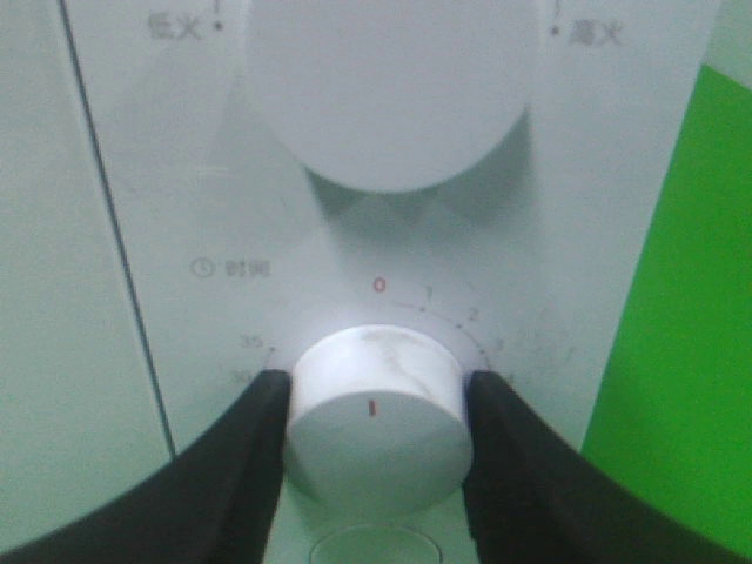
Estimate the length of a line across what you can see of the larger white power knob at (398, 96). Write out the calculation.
True size ≈ 3.4 cm
Opposite edges: (255, 96), (526, 96)
Apparent size = 526 - 255 = 271 px
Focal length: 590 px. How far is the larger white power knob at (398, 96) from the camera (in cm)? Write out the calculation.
Depth = focal length × true size / apparent size = 590 × 3.4 / 271 = 7.4 cm
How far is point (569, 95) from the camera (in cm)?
9.1
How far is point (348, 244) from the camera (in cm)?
10.2
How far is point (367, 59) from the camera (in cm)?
7.1
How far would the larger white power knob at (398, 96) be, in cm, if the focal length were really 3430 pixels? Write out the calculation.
Depth = focal length × true size / apparent size = 3430 × 3.4 / 271 = 43.0 cm
